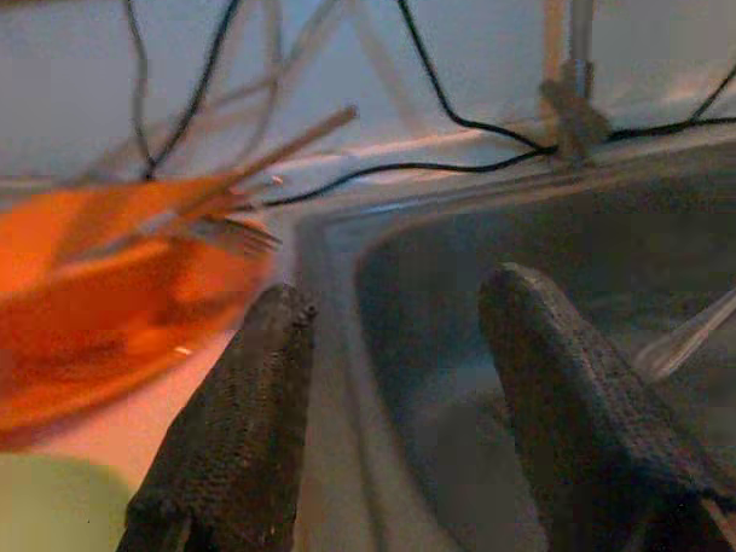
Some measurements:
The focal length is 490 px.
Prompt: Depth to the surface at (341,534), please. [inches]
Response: It's roughly 5.9 inches from the lens.

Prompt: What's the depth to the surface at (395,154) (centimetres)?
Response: I'd say 47.2 centimetres.

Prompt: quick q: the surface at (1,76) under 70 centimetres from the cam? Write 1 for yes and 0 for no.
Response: 1

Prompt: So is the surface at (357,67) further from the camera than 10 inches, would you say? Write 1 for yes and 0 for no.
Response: 1

